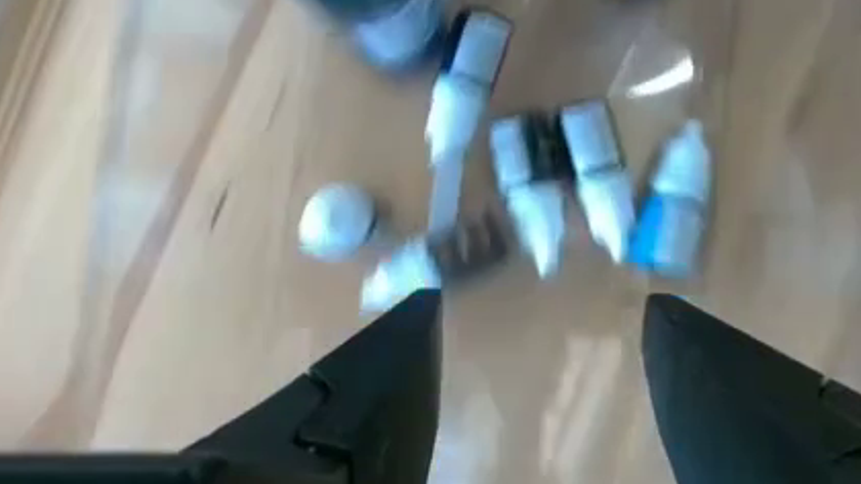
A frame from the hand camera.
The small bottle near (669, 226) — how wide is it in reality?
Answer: 0.019 m
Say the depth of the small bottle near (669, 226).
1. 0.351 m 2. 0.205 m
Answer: 2.
